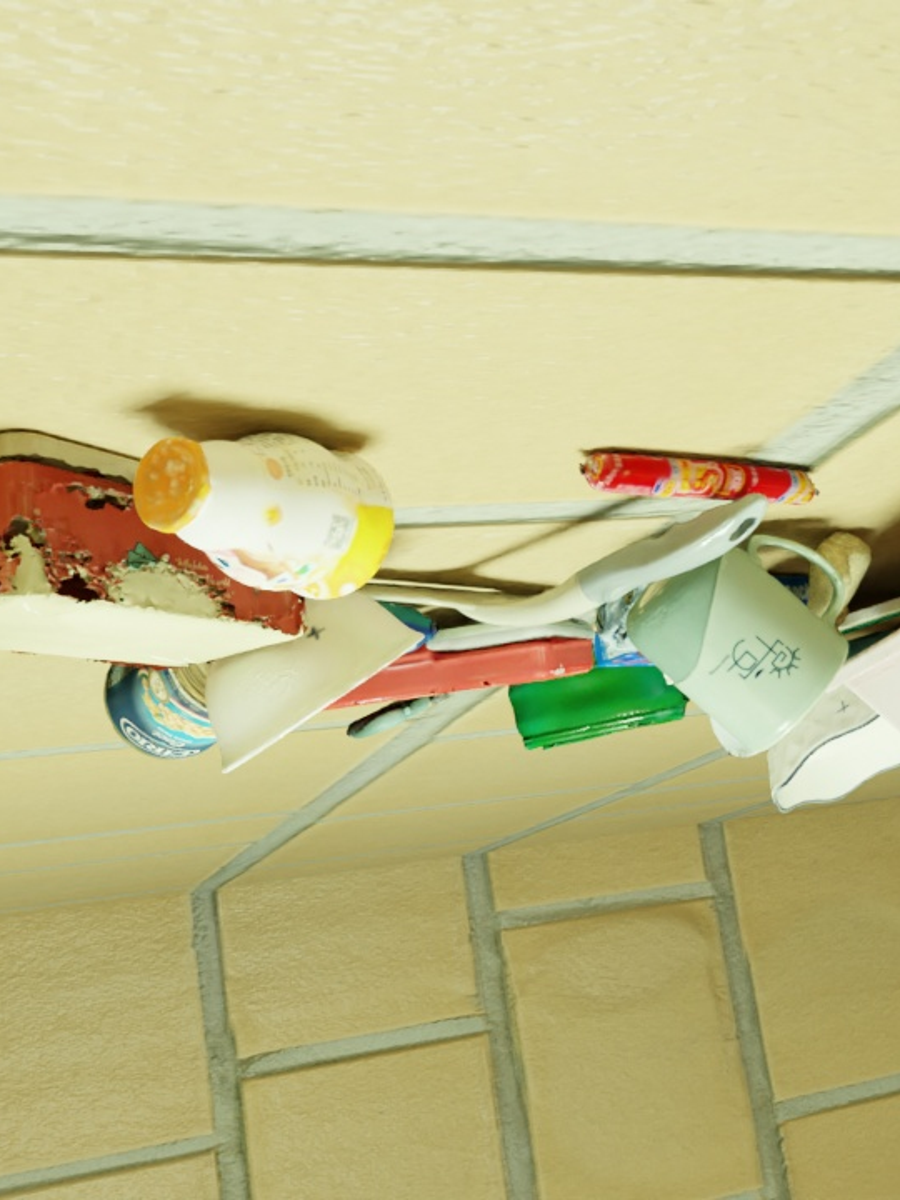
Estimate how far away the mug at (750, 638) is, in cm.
87.3
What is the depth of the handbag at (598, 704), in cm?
117.8
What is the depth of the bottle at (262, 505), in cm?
60.3
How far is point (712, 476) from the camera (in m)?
0.73
